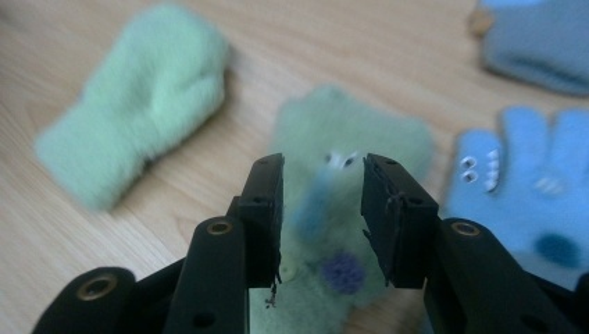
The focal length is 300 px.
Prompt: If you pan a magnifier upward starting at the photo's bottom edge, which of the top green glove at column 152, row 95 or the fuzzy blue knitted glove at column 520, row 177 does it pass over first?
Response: the fuzzy blue knitted glove

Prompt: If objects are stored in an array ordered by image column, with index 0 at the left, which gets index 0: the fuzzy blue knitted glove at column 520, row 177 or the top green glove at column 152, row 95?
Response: the top green glove

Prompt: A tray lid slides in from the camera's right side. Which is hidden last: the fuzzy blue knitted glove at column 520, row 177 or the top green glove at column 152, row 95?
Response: the top green glove

